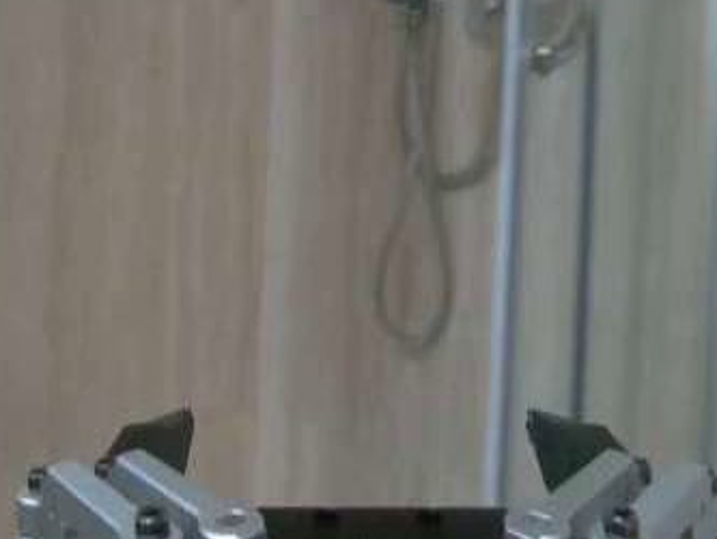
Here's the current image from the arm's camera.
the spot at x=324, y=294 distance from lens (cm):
126.0
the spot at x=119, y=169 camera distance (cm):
115.4
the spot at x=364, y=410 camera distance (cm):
119.7
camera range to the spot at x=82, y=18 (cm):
108.7
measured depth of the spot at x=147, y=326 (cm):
121.1
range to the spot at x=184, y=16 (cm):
122.2
